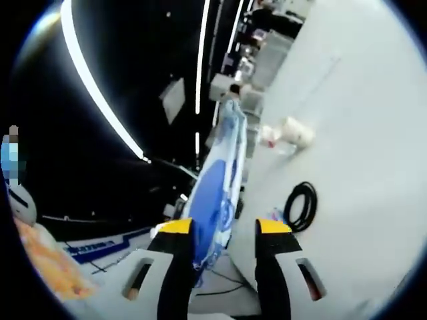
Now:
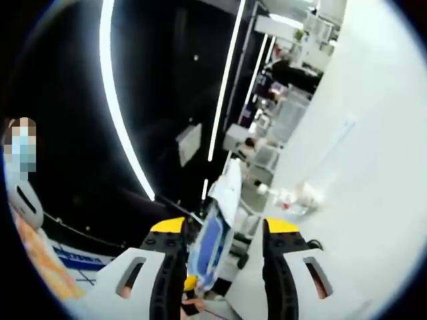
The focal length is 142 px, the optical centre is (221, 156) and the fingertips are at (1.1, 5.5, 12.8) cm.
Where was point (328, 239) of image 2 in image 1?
[321, 181]
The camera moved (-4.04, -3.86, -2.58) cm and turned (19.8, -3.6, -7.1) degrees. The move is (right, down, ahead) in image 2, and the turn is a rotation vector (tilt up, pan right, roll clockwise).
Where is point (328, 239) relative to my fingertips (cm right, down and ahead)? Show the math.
In image 1: (321, 181)
Lens distortion: too large to triangulate
Estimated depth ≈ 20.5 cm
Right of the camera ≈ 23.6 cm
Down from the camera ≈ 18.4 cm
Offset = (right, down, depth) - fingertips = (23.6, 18.4, 20.5) - (1.1, 5.5, 12.8) = (22.5, 12.9, 7.7) cm
Between the fingers? no
